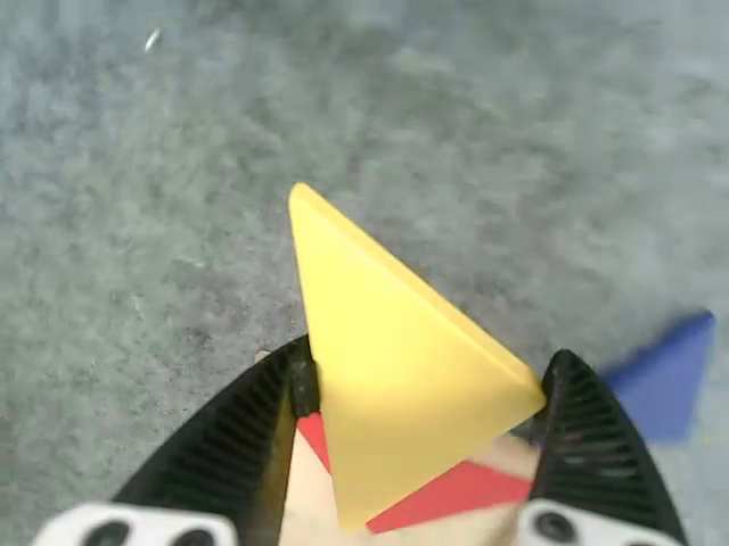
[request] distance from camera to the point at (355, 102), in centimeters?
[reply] 13 centimeters
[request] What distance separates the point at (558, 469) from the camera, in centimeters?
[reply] 9 centimeters
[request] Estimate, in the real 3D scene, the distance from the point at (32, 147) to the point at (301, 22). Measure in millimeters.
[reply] 81 millimeters
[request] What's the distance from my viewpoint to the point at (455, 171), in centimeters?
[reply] 13 centimeters
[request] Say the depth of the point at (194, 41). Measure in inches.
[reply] 5 inches
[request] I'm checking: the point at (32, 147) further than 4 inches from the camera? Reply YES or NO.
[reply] YES
